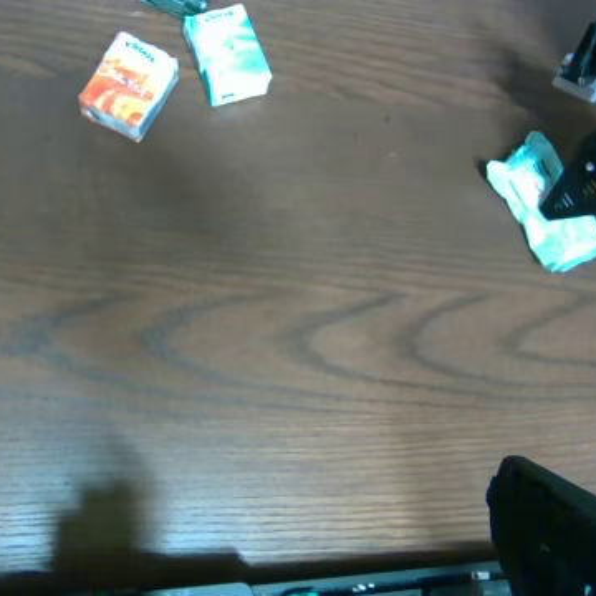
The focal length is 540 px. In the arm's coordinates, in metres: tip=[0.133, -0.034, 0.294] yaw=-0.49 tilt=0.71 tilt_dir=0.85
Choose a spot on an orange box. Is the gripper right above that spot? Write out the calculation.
Orange box: at (138, 73)
Going straight down, the gripper lands at: (139, 442)
Offset right in the picture: about -0.015 m
Offset up in the picture: about 0.281 m
Picture right, in the arm's axes = (cos(yaw), sin(yaw)) = (cos(-0.49), sin(-0.49)) = (0.882, -0.471)
Picture up, in the arm's axes = (-sin(yaw), cos(yaw)) = (0.471, 0.882)
Move = offset right * picture right + offset up * picture up = -0.015 * (0.882, -0.471) + 0.281 * (0.471, 0.882) = (0.119, 0.255) m
New position = tip + move = (0.133, -0.034) + (0.119, 0.255) = (0.252, 0.221) m
Length of the move = sqrt(0.119^2 + 0.255^2) = 0.281 m
Lined up (within 0.02 m)? 0.281 >= 0.02, so no
